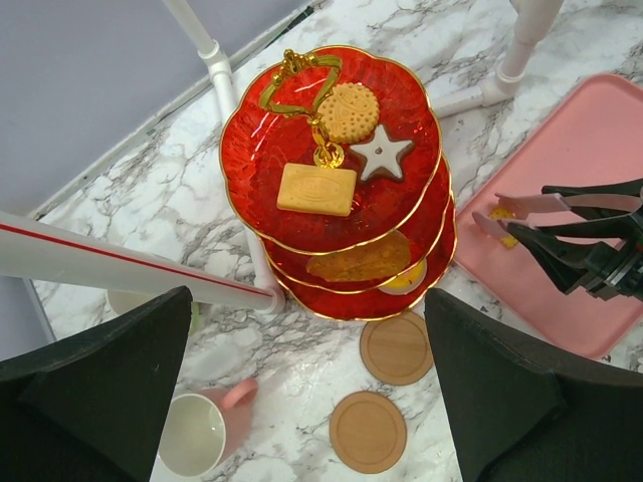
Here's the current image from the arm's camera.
> Distance of the round cookie seen at x=349, y=112 from the gripper fingertips (m)?
Approx. 0.190 meters.
> Does the hand's line of travel pass the rectangular biscuit seen at x=313, y=190 at a distance of 0.042 meters or less? (Y/N)
N.
> How far does the hand need to go straight ahead to be even with the rectangular biscuit seen at x=313, y=190 (m)?
Approx. 0.137 meters.
> distance from camera to the pink mug (m)?
Approx. 0.501 meters.
> Lateral shift needed to align the end effector with the pink mug (m)?
0.142 meters left.
